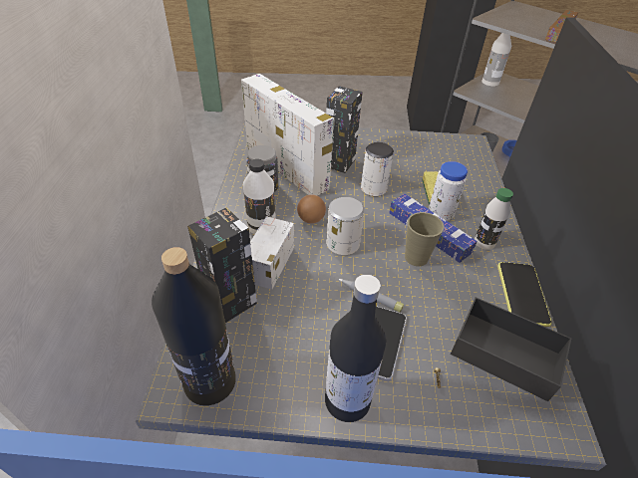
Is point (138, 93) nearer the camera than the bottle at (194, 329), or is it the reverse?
The bottle at (194, 329)

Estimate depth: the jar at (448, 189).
39.2 in

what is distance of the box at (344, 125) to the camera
43.1 in

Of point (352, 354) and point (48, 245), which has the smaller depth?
Point (352, 354)

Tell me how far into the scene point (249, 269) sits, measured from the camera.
31.3 in

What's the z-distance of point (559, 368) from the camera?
30.0 in

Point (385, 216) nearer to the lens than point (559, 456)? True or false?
False

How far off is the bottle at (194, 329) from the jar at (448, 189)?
25.7 in

